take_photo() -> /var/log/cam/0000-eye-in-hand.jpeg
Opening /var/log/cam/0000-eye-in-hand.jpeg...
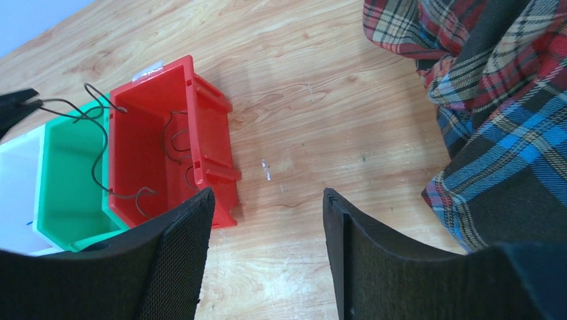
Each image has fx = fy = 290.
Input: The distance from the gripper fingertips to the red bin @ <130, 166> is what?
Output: 24.3 centimetres.
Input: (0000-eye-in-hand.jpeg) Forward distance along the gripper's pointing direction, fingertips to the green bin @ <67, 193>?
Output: 12.2 centimetres.
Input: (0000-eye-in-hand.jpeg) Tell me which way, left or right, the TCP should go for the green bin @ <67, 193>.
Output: Left.
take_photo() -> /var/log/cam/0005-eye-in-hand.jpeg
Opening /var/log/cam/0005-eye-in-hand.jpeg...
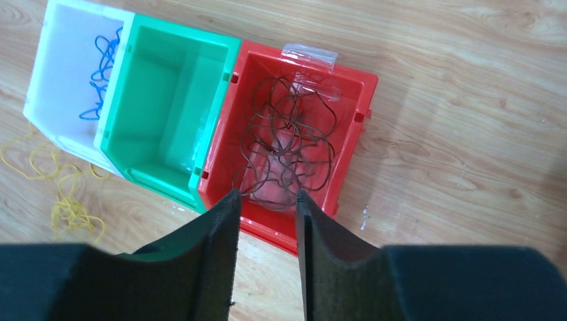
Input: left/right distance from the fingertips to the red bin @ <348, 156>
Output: Right 6.0 centimetres.
